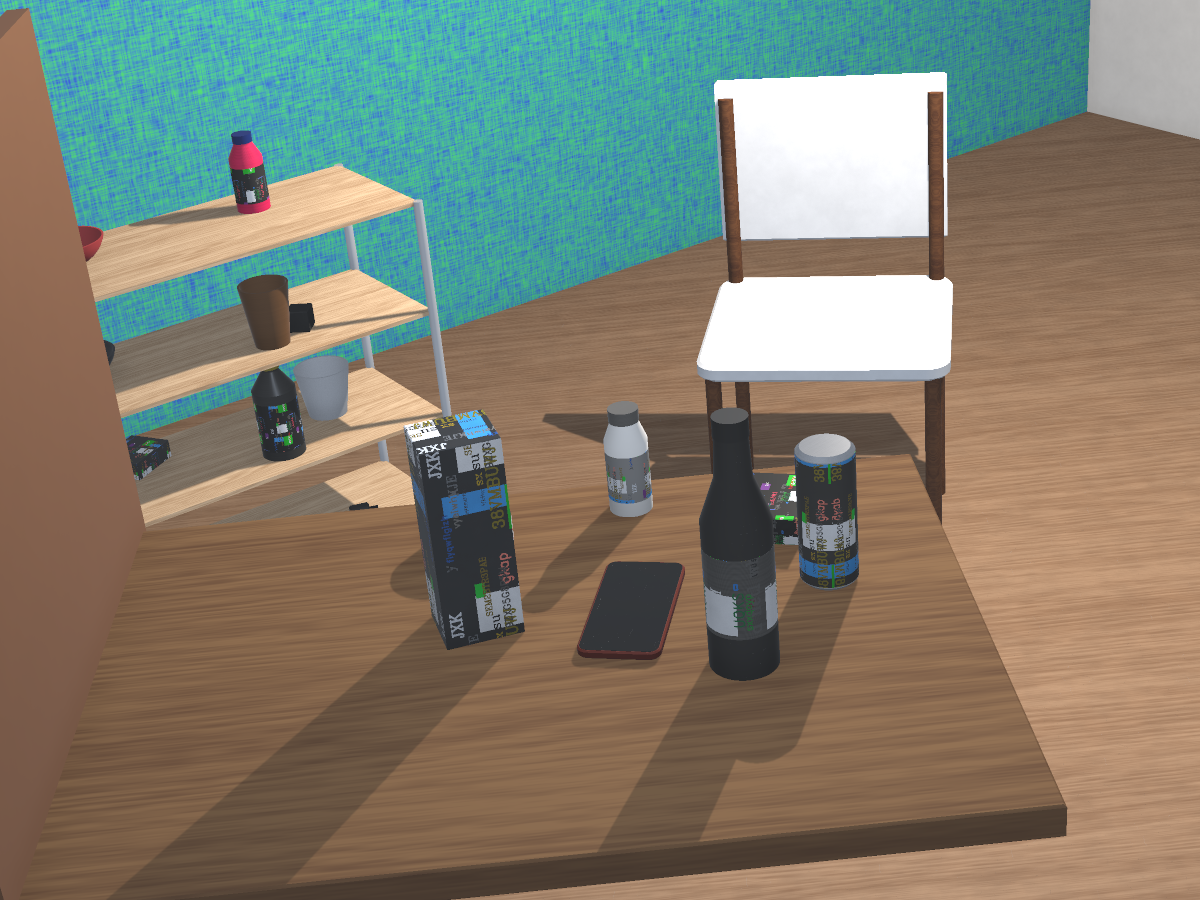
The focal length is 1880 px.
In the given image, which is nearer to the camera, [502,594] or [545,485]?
[502,594]

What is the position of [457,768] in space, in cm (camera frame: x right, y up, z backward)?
(-11.3, -25.2, -149.1)

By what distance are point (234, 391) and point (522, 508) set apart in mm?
2690

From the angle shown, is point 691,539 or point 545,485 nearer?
point 691,539

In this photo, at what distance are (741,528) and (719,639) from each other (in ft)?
0.359

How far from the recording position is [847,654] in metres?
1.587

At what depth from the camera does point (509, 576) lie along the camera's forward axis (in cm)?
163.4

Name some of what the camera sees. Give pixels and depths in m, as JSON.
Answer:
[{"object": "bottle", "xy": [627, 461], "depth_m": 1.805}]

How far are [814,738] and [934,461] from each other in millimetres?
1861

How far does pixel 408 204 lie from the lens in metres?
2.840

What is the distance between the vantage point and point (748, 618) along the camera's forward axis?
60.54 inches

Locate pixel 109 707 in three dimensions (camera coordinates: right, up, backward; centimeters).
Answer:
(-42.0, -22.1, -161.3)

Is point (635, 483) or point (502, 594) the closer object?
point (502, 594)

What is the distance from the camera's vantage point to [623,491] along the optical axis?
182.1cm

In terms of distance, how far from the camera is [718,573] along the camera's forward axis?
5.003 ft

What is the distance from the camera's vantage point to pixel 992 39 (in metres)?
5.492

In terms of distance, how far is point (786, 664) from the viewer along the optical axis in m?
1.581

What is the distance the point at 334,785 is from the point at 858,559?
20.15 inches
